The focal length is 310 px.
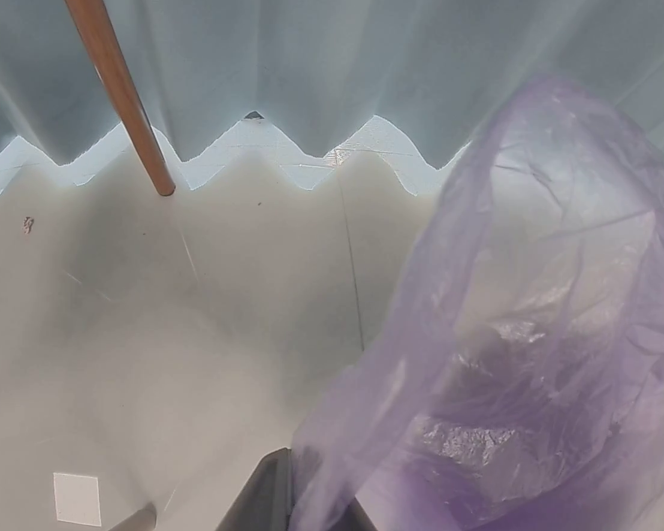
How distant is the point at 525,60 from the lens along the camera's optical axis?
12.07 inches

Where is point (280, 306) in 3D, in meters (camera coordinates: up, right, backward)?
(-0.054, -0.067, -0.402)

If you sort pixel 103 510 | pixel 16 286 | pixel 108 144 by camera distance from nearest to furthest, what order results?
pixel 103 510 → pixel 16 286 → pixel 108 144

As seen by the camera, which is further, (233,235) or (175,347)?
(233,235)

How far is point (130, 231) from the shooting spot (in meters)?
0.400

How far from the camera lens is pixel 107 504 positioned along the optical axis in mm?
246

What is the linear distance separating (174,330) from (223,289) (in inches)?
3.32

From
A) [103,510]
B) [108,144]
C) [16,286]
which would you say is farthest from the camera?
[108,144]

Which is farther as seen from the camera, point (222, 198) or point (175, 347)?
point (222, 198)

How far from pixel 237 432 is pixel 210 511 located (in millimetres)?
104

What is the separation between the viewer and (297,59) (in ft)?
1.167

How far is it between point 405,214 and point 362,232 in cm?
8.9

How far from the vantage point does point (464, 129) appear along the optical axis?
0.432m

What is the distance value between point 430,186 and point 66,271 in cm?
61.6

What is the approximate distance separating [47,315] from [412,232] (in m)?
0.565

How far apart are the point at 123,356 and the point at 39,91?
1.278 ft

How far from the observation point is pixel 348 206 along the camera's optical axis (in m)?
0.497

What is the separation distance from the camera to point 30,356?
28.9 cm

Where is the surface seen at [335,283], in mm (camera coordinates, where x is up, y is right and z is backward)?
(-25, 5, -435)

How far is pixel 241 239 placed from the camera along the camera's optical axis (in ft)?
1.418

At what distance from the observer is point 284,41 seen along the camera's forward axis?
1.143ft

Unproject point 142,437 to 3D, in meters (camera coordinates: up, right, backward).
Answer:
(-0.204, -0.223, -0.293)

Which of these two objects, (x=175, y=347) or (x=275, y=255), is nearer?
(x=175, y=347)
